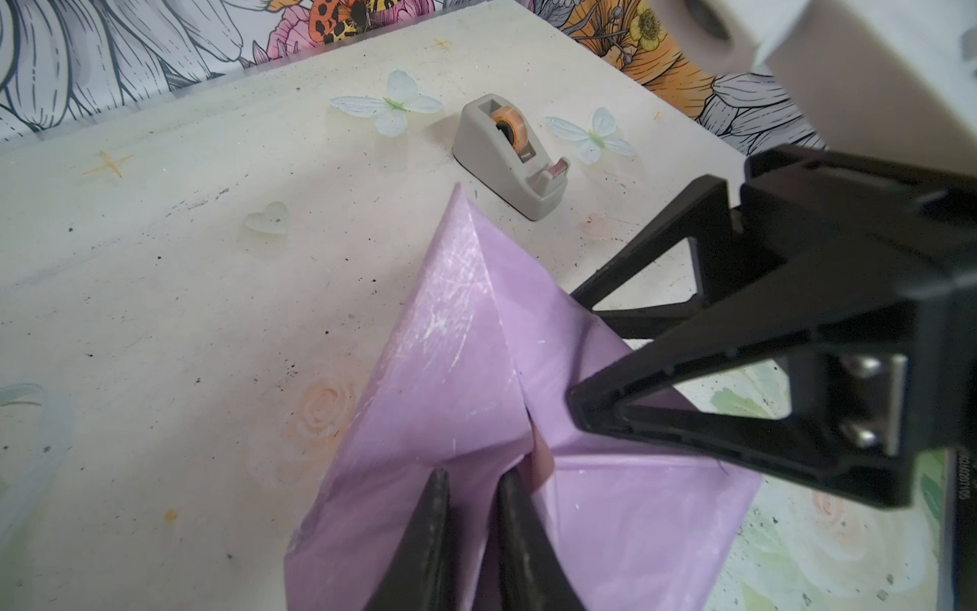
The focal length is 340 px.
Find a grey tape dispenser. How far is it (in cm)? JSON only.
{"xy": [510, 159], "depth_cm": 31.8}
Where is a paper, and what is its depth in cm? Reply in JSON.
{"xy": [459, 327], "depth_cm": 10.6}
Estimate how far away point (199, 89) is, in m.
0.359
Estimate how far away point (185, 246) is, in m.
0.262
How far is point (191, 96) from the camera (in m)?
0.336
